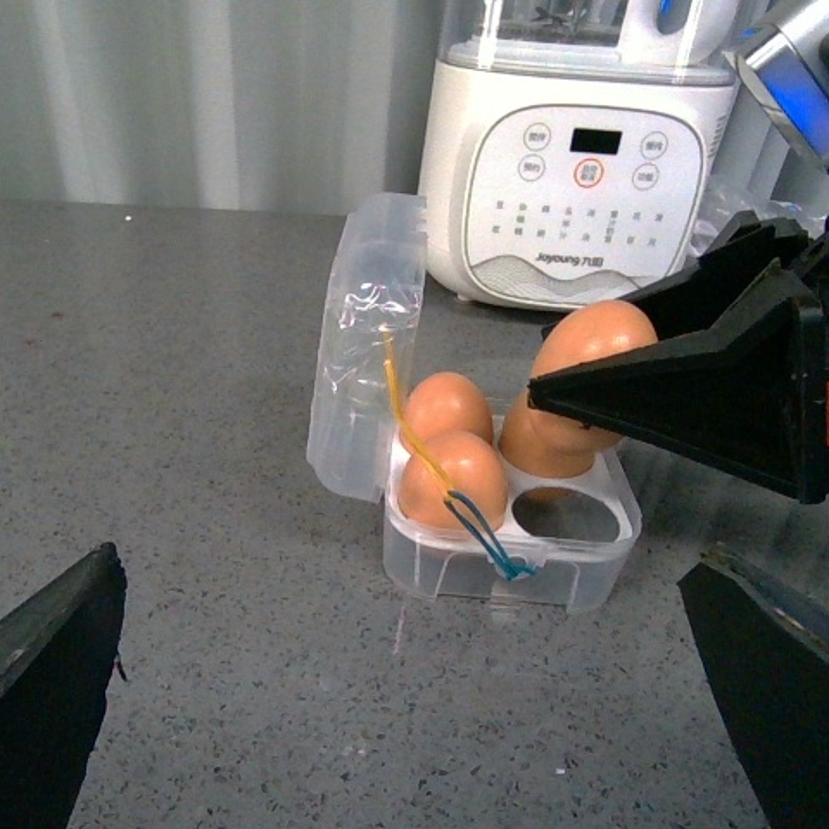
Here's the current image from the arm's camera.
(1) Could you tell me how far to the left or right the box near (575, 539) is from the fingers?
Solution: right: 8.3cm
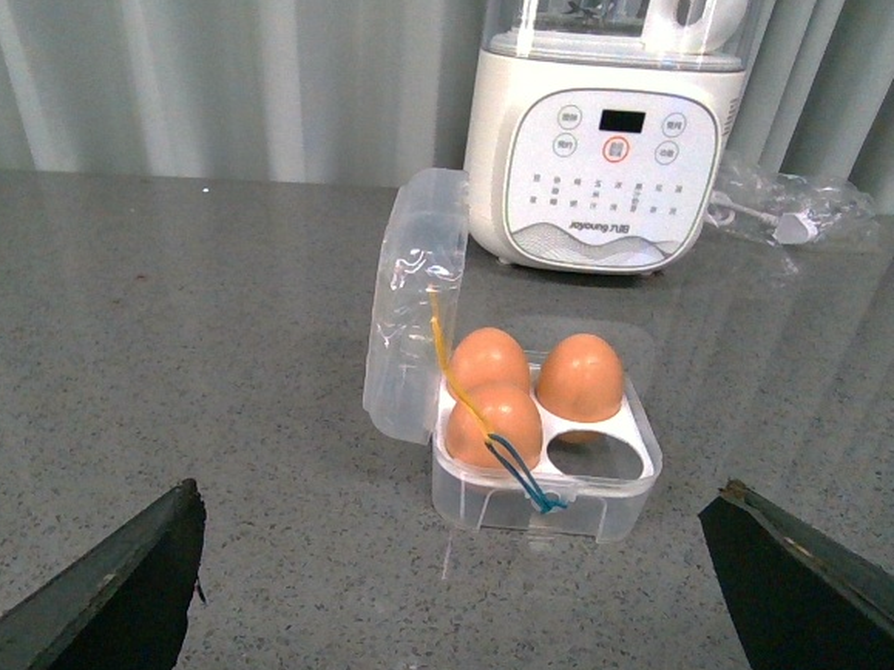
(2) Could you tell me how far to the left or right the uppermost egg near (487, 357) is from the fingers?
Solution: right: 3.3cm
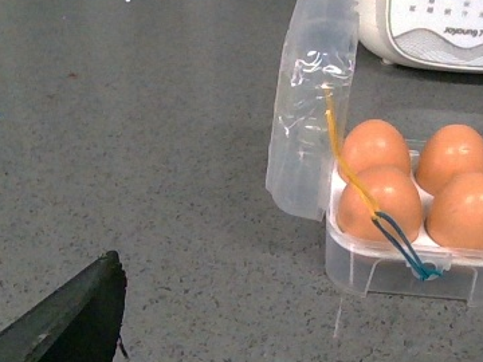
(3) Could you tell me how far to the left or right the uppermost egg near (373, 144) is from the fingers?
Solution: right: 3.4cm
